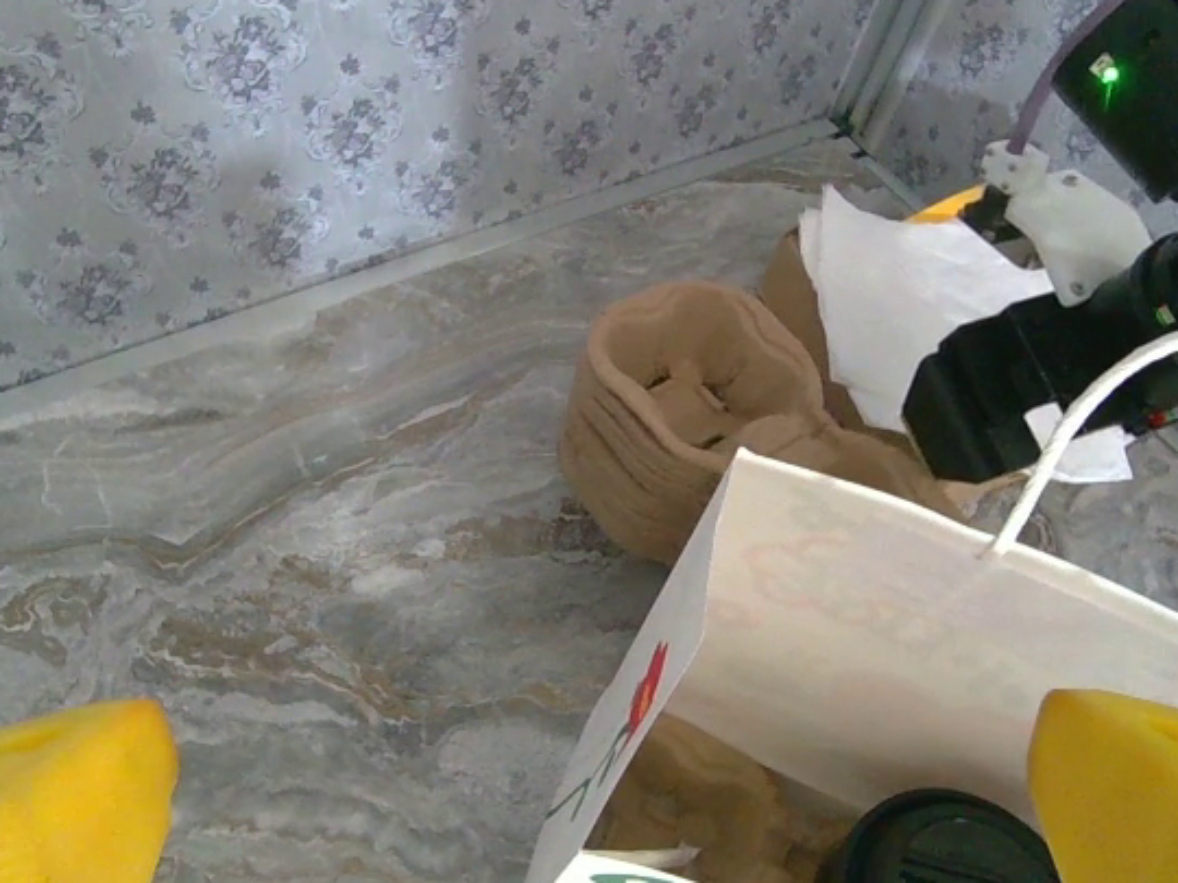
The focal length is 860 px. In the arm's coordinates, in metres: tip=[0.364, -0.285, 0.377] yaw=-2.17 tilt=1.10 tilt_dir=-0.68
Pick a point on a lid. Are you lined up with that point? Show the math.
Lid: pixel (945, 873)
Where the gripper would land if lowered straight down: below the picture
Error right in the picture ≈ 0.154 m
Error up in the picture ≈ 0.026 m
Picture right, in the arm's axes = (cos(yaw), sin(yaw)) = (cos(-2.17), sin(-2.17)) = (-0.564, -0.826)
Picture up, in the arm's axes = (-sin(yaw), cos(yaw)) = (0.826, -0.564)
Move = error right · picture right + error up · picture up = 0.154 · (-0.564, -0.826) + 0.026 · (0.826, -0.564) = (-0.065, -0.142) m
Goal = tip + move = (0.364, -0.285) + (-0.065, -0.142) = (0.299, -0.427) m
Length of the move = √((-0.065)² + (-0.142)²) = 0.156 m
Lined up (within 0.02 m)? 0.156 ≥ 0.02, so no
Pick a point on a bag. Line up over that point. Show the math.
Bag: pixel (923, 618)
Where the gripper would land if lowered straight down: below the picture
Error right in the picture ≈ 0.121 m
Error up in the picture ≈ 0.082 m
Picture right, in the arm's axes = (cos(yaw), sin(yaw)) = (cos(-2.17), sin(-2.17)) = (-0.564, -0.826)
Picture up, in the arm's axes = (-sin(yaw), cos(yaw)) = (0.826, -0.564)
Move = error right · picture right + error up · picture up = 0.121 · (-0.564, -0.826) + 0.082 · (0.826, -0.564) = (-0.001, -0.146) m
Goal = tip + move = (0.364, -0.285) + (-0.001, -0.146) = (0.363, -0.431) m
Length of the move = √((-0.001)² + (-0.146)²) = 0.146 m
Lined up before the move (within 0.02 m)? 0.146 ≥ 0.02, so no
